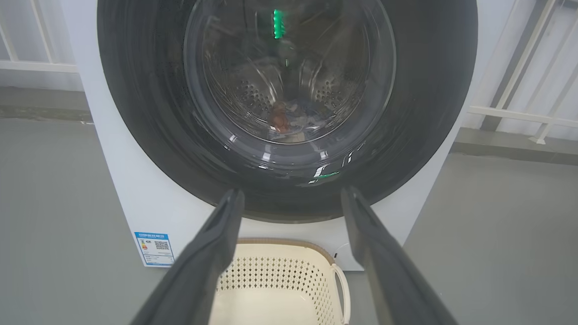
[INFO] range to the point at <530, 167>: 115.3cm.
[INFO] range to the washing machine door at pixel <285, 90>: 38.1cm.
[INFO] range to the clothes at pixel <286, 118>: 40.5cm.
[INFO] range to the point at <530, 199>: 92.1cm.
